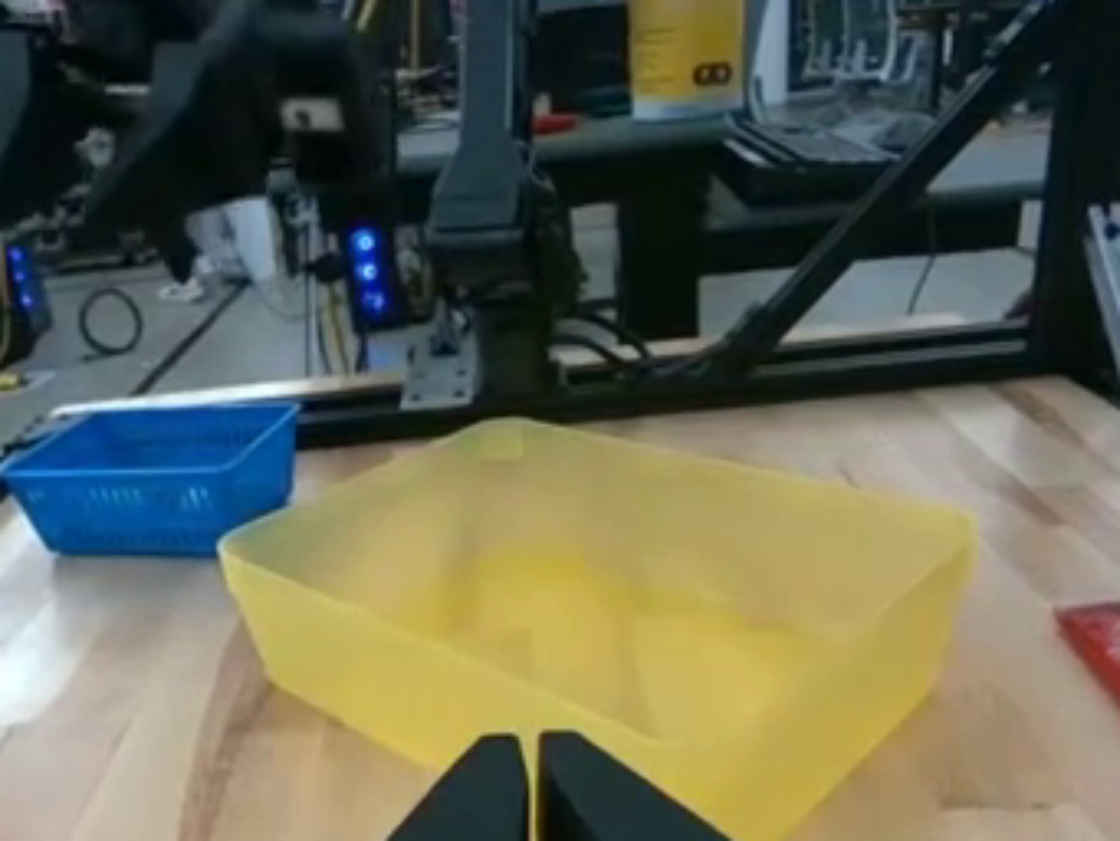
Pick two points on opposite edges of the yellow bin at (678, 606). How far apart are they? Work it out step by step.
True size ≈ 28.5 cm
Edges: (226, 540), (925, 696)
Size in the image = sqrt((925 - 226)^2 + (696 - 540)^2) = 716 px
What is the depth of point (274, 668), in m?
0.463
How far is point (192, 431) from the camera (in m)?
0.678
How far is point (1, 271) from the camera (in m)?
3.845
